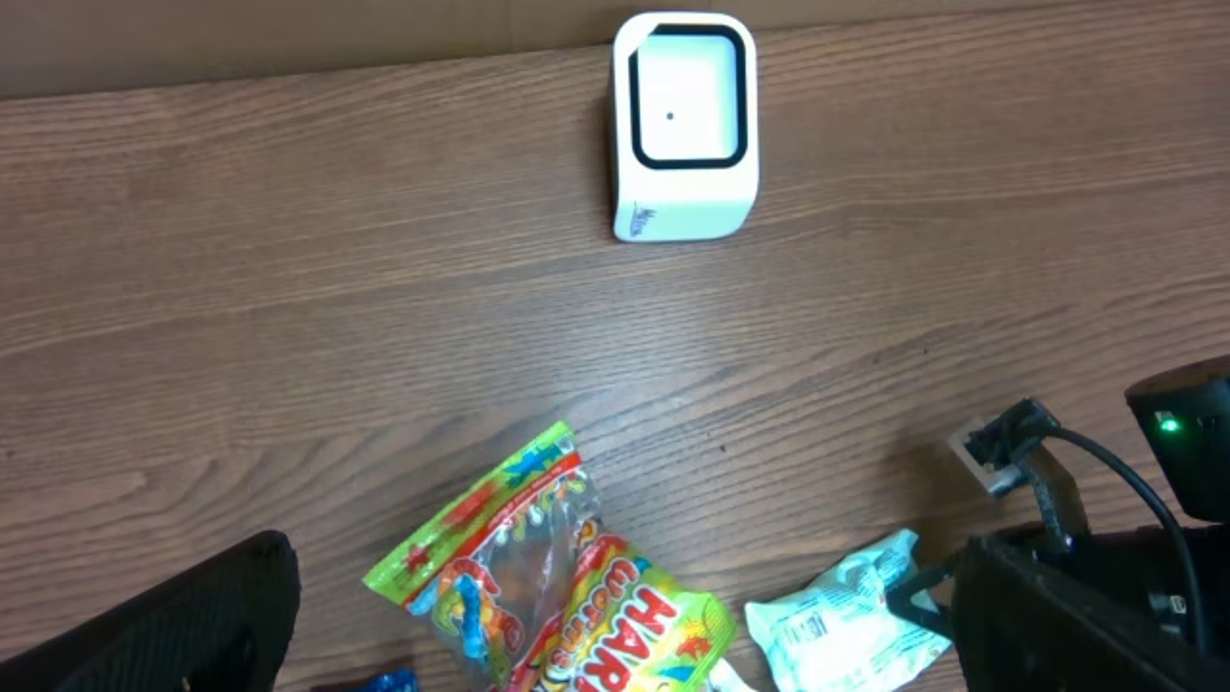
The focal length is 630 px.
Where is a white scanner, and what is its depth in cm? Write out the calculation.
Pixel: (683, 123)
Opposite edges: (614, 127), (758, 125)
Size in pixels = √((758 - 614)² + (127 - 125)²) = 144 px
True size ≈ 8.9 cm
Depth = focal length × true size / size in pixels = 630 × 8.9 / 144 = 38.9 cm
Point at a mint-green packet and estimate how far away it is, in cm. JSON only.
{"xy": [846, 625], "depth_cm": 36.4}
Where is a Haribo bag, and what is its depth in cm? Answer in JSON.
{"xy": [560, 596], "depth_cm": 34.2}
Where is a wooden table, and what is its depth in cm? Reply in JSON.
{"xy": [291, 289], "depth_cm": 39.7}
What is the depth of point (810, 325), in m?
0.43
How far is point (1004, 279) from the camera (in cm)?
46.2
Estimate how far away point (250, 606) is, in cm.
7.7
